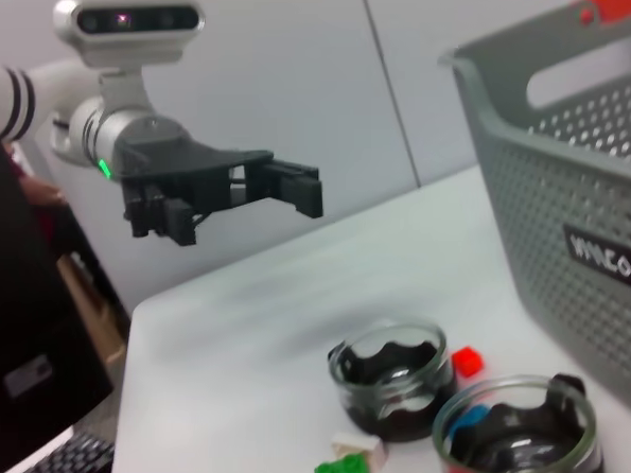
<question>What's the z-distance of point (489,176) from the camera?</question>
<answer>42.1 cm.</answer>
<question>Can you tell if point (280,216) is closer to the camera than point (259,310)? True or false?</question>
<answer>False.</answer>
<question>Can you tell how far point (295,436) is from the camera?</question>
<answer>It's about 43.8 cm away.</answer>
